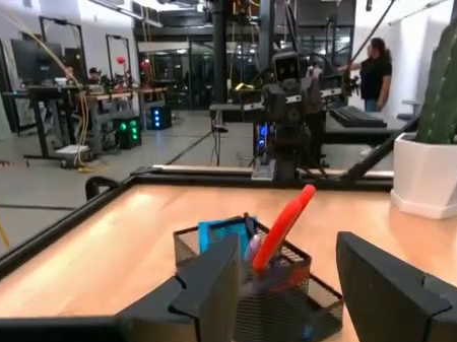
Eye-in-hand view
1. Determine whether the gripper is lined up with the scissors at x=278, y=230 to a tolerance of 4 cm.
Nope.
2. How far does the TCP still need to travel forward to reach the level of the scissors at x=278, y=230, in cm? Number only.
11.8
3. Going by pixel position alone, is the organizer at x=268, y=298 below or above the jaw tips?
Below.
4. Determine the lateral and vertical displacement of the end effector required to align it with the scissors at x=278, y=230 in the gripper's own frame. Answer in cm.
right by 0.6, then down by 5.7
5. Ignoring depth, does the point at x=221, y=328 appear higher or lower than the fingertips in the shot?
Lower.
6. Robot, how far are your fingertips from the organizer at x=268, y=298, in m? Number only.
0.174
